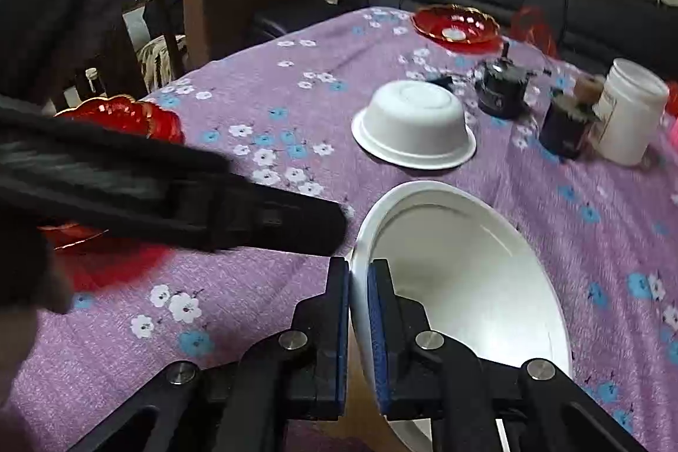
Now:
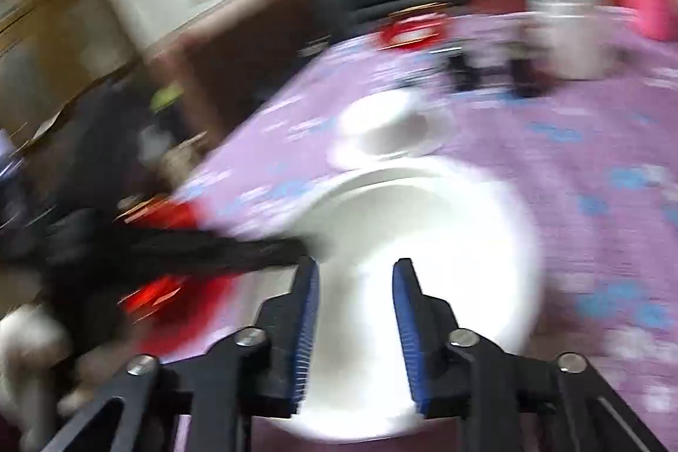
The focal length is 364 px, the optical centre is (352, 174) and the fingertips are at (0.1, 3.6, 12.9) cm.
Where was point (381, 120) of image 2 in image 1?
[418, 115]
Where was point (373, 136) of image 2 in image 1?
[400, 126]
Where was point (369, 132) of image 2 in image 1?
[397, 121]
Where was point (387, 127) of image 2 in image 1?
[421, 125]
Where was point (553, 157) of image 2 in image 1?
[573, 231]
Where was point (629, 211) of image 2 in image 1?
[628, 317]
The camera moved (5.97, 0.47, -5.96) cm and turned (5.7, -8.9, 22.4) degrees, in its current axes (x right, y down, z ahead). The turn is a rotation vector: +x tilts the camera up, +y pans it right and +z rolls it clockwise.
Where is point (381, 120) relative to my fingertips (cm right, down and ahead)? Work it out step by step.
In image 1: (418, 115)
Lens distortion: small
Corrected for the turn = (418, 115) rotated by (-5.7, 8.9, -22.4) degrees = (454, 117)
Shift in x = 454 - 381 = 73 px
Pixels from centre = 454 - 352 = 102 px
Depth = (focal length * move right - pixels from centre * move ahead) / shift = (364 * 5.97 - 102 * (-5.96)) / 73 = (2173.08 - (-607.92)) / 73 = 2781 / 73 = 38.1 cm
Right of the camera = (x - centre x) * depth / focal length = (381 - 352) * 38.1 / 364 = 3.0 cm
Down from the camera = (y - centre y) * depth / focal length = (120 - 174) * 38.1 / 364 = -5.7 cm
Offset = (right, down, depth) - fingertips = (3.0, -5.7, 38.1) - (0.1, 3.6, 12.9) = (2.9, -9.3, 25.2) cm
Would the fingertips close on that exact spot? no
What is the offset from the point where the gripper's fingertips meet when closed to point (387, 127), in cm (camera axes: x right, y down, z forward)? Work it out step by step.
In image 1: (421, 125)
Lens distortion: small
Corrected for the turn = (421, 125) rotated by (-5.7, 8.9, -22.4) degrees = (461, 125)
Shift in x = 461 - 387 = 74 px
Pixels from centre = 461 - 352 = 109 px
Depth = (focal length * move right - pixels from centre * move ahead) / shift = (364 * 5.97 - 109 * (-5.96)) / 74 = (2173.08 - (-649.64)) / 74 = 2822.72 / 74 = 38.1 cm
Right of the camera = (x - centre x) * depth / focal length = (387 - 352) * 38.1 / 364 = 3.7 cm
Down from the camera = (y - centre y) * depth / focal length = (127 - 174) * 38.1 / 364 = -4.9 cm
Offset = (right, down, depth) - fingertips = (3.7, -4.9, 38.1) - (0.1, 3.6, 12.9) = (3.6, -8.5, 25.2) cm
Would the fingertips close on that exact spot? no
